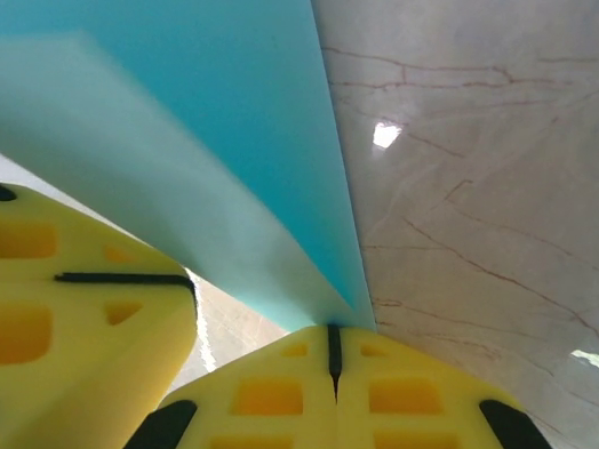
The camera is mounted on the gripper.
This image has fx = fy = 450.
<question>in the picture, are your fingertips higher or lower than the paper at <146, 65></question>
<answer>In the picture, the fingertips appear lower than the paper at <146, 65>.</answer>
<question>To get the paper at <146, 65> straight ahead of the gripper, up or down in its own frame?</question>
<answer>Shift up.</answer>
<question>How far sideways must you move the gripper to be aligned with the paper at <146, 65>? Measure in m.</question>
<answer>Should be 0.032 m to the left.</answer>
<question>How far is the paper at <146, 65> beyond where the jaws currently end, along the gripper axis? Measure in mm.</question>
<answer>Estimated 7 mm.</answer>
